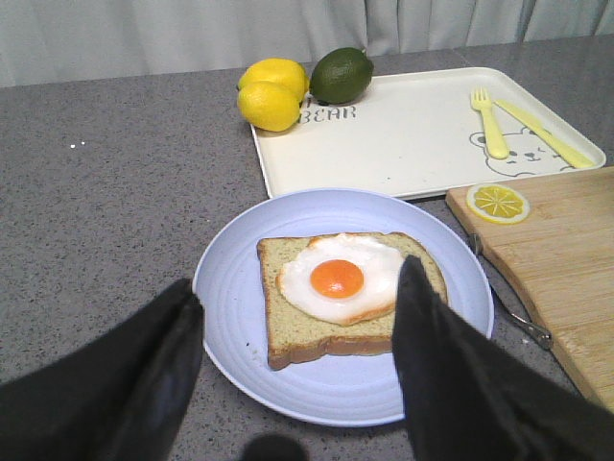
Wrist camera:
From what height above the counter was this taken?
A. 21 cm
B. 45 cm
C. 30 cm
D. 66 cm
C. 30 cm

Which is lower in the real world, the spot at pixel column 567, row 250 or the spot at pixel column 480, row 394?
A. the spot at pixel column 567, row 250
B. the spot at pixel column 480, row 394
A. the spot at pixel column 567, row 250

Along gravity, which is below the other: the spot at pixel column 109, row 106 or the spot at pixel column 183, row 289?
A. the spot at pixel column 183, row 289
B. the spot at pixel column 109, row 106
B. the spot at pixel column 109, row 106

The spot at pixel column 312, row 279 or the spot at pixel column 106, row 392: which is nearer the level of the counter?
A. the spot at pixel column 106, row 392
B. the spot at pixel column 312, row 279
B. the spot at pixel column 312, row 279

